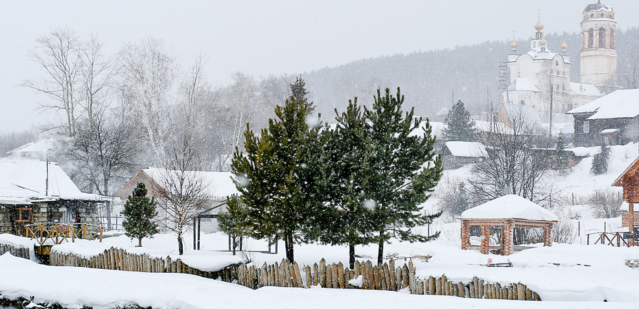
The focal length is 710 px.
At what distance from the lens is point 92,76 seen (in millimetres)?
56529

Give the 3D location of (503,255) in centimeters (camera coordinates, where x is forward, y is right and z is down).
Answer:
(3403, 897, 491)

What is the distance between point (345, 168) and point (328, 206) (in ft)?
4.47

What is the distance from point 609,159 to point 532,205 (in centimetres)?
3975

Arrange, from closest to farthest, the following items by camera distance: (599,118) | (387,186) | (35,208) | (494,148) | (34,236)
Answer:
(387,186)
(34,236)
(35,208)
(494,148)
(599,118)

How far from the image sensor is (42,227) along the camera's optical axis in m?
34.6

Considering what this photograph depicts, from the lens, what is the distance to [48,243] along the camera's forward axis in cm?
3353

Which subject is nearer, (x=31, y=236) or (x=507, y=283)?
(x=507, y=283)

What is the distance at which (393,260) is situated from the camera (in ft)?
67.9

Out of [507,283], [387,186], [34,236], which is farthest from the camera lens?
[34,236]

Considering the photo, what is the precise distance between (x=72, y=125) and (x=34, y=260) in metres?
26.0

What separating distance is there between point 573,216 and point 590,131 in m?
24.9

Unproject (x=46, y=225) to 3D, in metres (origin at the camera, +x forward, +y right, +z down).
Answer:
(41.26, -15.66, 4.10)

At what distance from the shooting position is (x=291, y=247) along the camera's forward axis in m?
23.7

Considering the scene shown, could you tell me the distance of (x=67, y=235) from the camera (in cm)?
3772

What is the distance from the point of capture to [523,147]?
173 feet

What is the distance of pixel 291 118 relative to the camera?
23605 mm

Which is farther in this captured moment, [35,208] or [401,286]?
[35,208]

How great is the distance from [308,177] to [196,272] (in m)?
5.43

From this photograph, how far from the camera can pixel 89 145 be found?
179 ft

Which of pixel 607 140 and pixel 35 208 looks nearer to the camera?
pixel 35 208

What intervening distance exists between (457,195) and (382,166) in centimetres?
3781

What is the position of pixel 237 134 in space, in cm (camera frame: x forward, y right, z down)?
(6563, -751, -183)
